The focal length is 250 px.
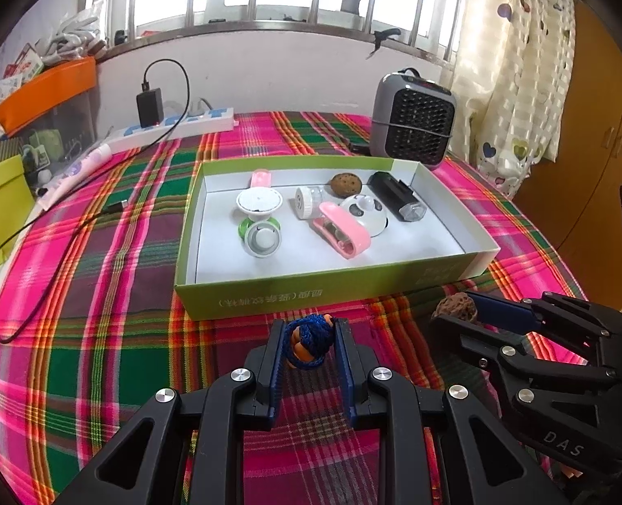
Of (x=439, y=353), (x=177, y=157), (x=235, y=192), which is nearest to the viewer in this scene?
(x=439, y=353)

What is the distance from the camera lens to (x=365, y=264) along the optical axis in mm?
187

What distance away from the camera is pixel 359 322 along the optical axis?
15.2 centimetres

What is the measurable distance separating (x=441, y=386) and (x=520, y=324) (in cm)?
6.3

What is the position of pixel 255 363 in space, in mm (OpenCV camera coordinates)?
(-20, 41, 85)

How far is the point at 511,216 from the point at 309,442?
39.5cm

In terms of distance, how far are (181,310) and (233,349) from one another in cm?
4.5

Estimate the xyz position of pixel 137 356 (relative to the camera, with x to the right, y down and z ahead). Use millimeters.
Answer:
(-105, 62, 117)

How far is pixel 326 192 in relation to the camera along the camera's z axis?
0.818 ft

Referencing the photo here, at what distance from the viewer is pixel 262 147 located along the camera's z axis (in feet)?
1.05

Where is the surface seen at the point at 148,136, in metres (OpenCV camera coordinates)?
(-0.269, -0.196, 0.324)

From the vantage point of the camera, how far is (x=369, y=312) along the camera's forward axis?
0.16m

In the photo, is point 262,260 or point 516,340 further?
point 262,260

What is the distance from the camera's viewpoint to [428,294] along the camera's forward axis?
171 mm

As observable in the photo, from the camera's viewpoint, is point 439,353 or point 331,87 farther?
point 331,87

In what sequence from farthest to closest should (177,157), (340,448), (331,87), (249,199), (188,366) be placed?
(331,87) → (177,157) → (249,199) → (188,366) → (340,448)

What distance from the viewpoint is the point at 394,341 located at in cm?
14.5

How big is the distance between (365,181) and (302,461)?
26.0 cm

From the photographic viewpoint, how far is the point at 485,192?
0.33 m

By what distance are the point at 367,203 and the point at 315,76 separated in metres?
0.47

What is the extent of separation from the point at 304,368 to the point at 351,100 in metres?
0.63

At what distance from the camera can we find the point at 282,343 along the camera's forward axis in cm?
9.8

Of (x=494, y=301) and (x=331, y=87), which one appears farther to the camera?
(x=331, y=87)
